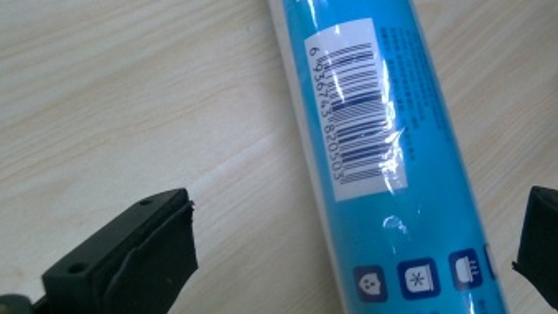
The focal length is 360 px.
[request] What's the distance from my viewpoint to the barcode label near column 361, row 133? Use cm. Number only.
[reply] 11.9
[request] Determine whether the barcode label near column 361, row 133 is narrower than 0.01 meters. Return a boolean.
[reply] false
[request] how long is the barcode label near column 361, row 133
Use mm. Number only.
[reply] 60
